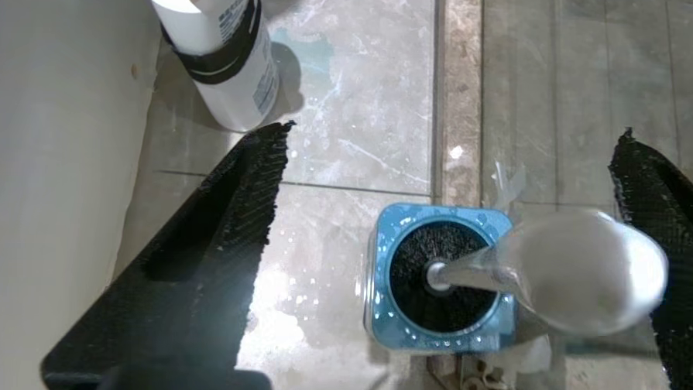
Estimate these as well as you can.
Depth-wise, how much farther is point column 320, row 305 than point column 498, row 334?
About 6.8 inches.

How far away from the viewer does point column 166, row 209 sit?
About 20.9 inches.

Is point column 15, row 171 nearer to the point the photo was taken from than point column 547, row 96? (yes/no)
Yes.

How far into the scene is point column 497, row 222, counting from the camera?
About 14.2 inches.

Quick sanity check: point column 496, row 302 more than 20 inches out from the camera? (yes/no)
No.

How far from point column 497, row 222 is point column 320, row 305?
About 8.7 inches.

